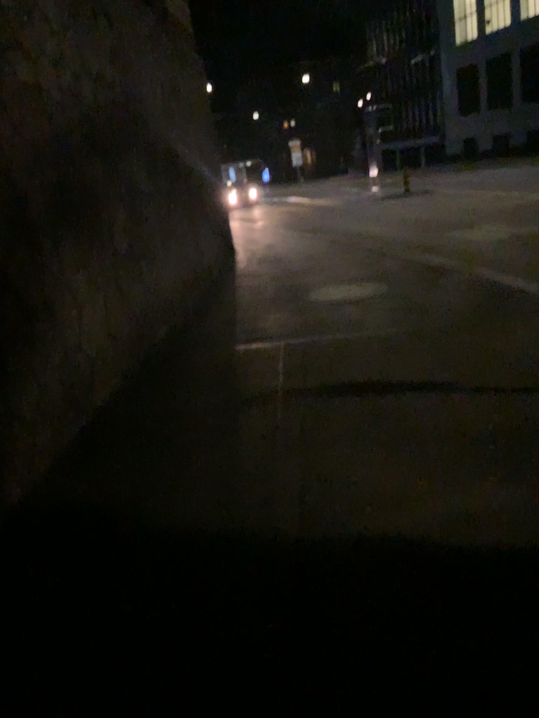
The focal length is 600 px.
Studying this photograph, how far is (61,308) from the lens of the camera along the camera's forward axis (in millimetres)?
3959

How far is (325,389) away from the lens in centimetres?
417

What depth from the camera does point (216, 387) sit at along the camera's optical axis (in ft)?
14.4

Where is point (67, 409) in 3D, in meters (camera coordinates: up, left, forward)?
(-0.37, 1.28, 3.84)

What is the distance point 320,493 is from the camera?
2826 mm

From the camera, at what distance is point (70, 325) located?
13.4ft

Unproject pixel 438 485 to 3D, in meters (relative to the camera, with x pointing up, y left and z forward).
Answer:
(-0.62, -0.79, 2.79)

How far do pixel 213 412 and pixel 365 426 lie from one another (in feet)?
3.35

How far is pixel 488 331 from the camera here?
4.71m

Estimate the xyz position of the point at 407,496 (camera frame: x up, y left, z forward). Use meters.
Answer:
(-0.66, -0.63, 2.72)

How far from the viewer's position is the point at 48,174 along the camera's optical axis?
4031mm

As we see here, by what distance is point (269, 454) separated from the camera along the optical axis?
327 cm

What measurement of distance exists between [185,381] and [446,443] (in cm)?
210

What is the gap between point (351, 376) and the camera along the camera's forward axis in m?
4.39
